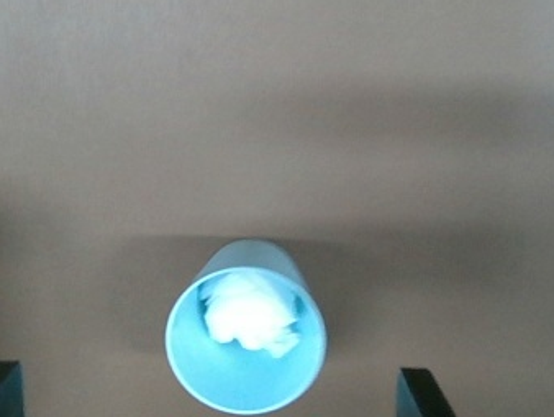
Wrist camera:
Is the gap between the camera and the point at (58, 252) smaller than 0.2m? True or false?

false

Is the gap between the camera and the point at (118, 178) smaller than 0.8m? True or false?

true

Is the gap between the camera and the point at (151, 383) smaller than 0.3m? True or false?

false

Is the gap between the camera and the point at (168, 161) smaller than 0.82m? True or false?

true

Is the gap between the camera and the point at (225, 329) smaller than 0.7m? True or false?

true

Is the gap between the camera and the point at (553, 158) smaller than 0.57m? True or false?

true

